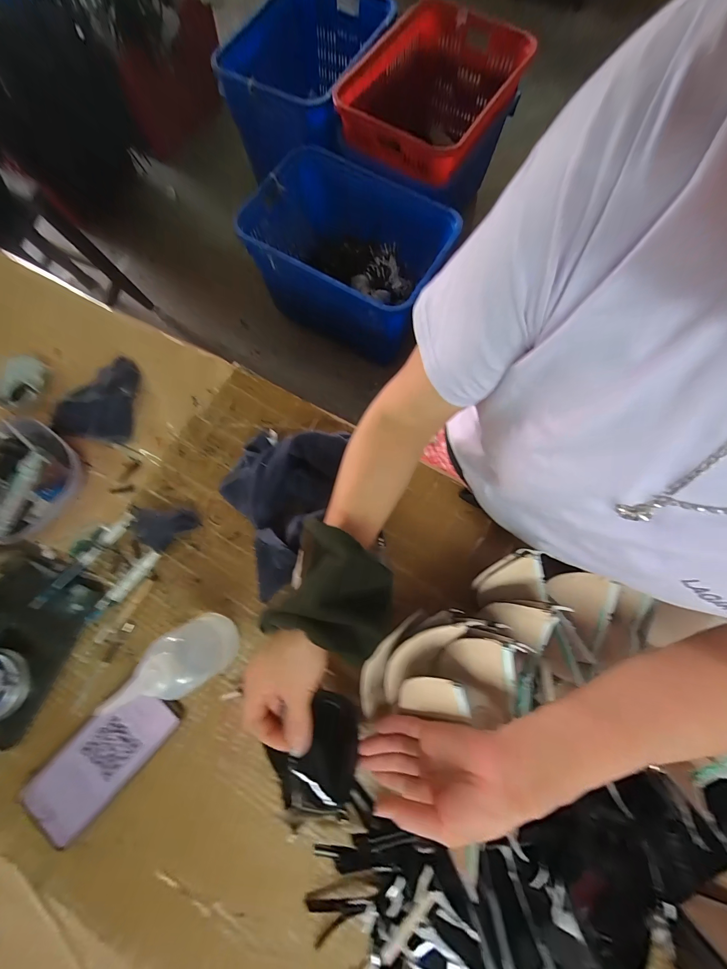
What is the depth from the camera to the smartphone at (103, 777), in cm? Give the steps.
Edge pixels: (177, 704), (46, 838)
Real size across the view ≈ 20.5 cm
Apparent size = sqrt((177 - 46)^2 + (838 - 704)^2) = 187 px
Focal length ≈ 330 px
Distance from the camera = focal length * real size / apparent size = 330 * 20.5 / 187 = 36.2 cm
